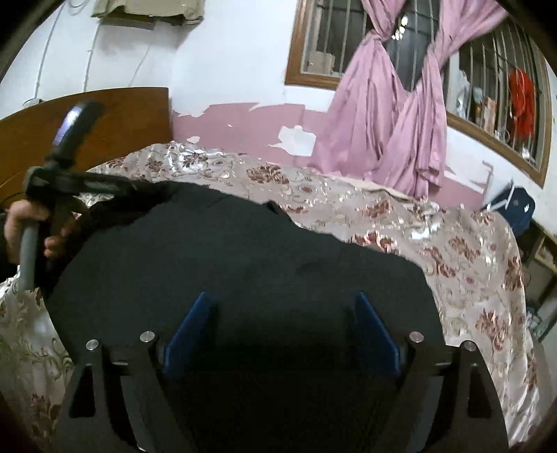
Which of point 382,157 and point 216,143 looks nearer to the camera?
point 382,157

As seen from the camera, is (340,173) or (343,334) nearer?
(343,334)

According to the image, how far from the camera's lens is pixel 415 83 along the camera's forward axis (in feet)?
2.37

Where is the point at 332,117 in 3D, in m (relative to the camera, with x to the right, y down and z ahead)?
(0.263, -0.592, 0.940)

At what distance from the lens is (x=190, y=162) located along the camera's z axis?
38.50 inches

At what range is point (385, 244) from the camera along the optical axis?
39.1cm

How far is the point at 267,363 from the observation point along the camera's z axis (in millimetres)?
104

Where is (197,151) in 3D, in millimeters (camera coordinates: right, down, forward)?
(-453, -464, 1055)

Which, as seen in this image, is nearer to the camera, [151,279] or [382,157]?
[151,279]

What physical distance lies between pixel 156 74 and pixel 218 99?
0.56 metres

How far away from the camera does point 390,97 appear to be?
30.18 inches

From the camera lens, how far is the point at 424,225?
669mm

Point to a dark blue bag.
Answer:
(512, 206)

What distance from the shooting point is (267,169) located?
872mm

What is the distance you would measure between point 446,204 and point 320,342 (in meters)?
1.19

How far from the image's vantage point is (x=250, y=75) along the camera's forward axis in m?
0.99

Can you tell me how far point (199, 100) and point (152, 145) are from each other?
1.450 ft

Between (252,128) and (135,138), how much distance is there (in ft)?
2.51
